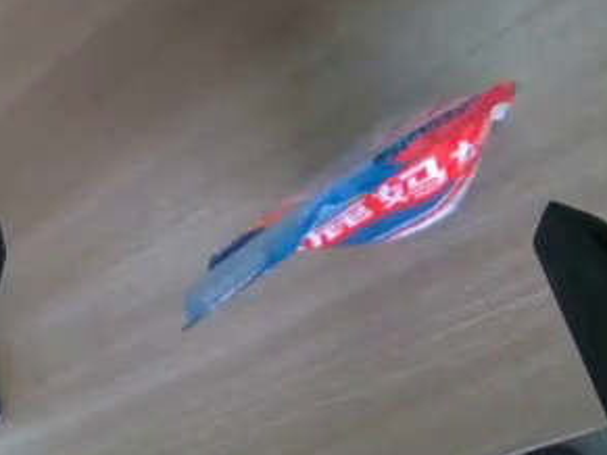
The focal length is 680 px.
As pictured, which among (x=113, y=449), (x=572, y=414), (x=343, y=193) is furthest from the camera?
(x=113, y=449)

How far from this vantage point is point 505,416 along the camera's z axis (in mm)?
396

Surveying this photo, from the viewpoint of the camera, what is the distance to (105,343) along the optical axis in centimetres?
48.9

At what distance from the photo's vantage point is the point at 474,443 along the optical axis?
40.1 cm

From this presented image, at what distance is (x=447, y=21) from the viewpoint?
407mm

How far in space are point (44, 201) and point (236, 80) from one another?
0.599 ft

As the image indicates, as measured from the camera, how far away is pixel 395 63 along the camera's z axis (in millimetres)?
416

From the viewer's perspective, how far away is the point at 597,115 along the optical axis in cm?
38.2

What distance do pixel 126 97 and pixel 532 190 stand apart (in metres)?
0.277

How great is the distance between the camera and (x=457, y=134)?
0.285 m

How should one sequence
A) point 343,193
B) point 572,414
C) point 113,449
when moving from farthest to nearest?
point 113,449
point 572,414
point 343,193

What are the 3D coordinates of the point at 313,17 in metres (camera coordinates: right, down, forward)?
(0.005, -0.130, 0.434)

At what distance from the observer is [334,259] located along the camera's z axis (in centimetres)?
42.9

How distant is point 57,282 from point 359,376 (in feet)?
0.799

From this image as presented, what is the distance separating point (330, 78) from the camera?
1.410 ft

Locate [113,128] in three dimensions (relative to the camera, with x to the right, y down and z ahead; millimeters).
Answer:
(-138, -72, 486)

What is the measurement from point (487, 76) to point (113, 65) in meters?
0.255

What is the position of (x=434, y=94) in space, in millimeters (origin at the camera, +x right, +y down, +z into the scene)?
(74, -76, 409)

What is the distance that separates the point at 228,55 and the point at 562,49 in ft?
0.651

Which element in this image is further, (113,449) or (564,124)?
(113,449)

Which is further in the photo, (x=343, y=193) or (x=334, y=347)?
(x=334, y=347)

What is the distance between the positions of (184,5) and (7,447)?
374 millimetres

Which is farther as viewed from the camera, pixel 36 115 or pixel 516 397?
pixel 36 115
